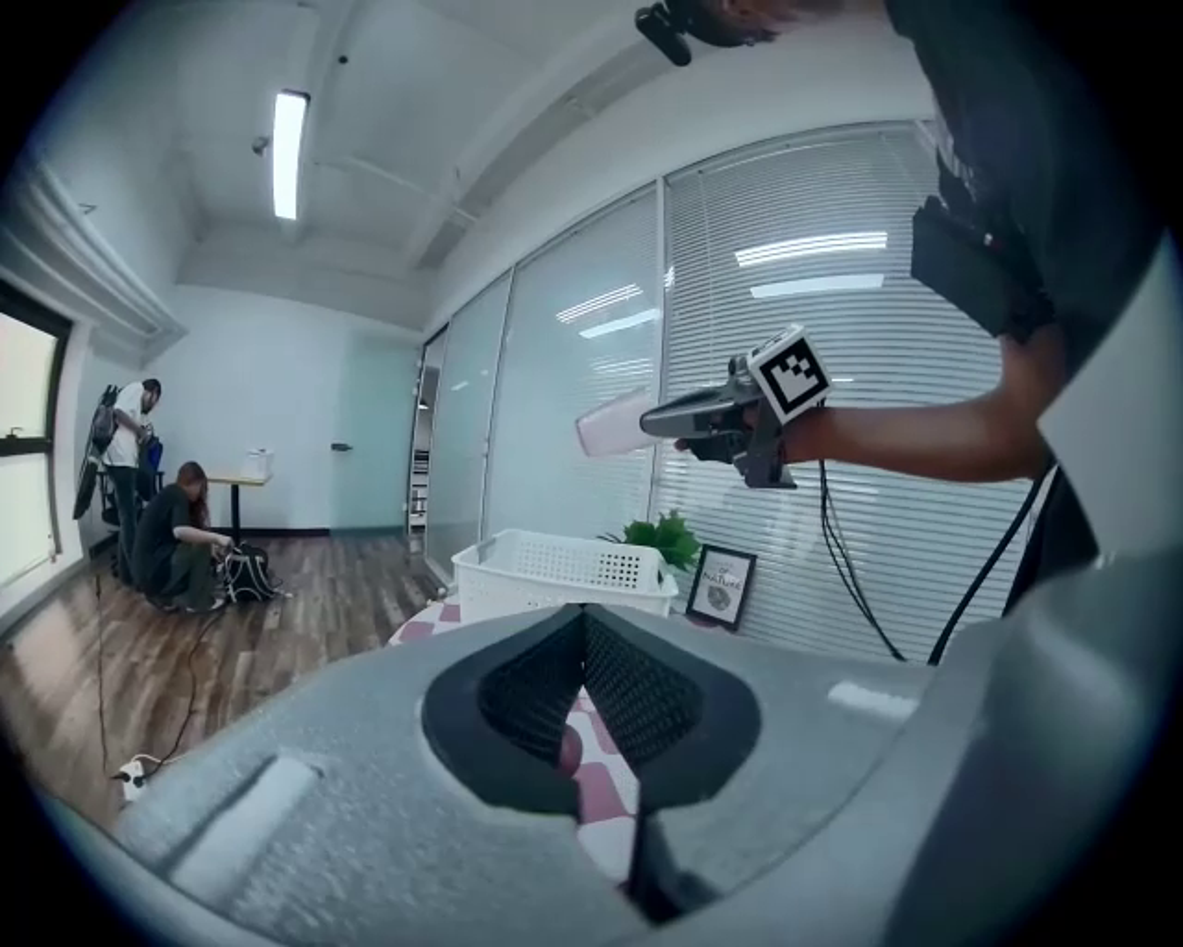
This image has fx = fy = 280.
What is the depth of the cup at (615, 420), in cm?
34.2
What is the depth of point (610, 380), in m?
1.05
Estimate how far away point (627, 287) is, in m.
1.01
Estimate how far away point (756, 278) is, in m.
0.69
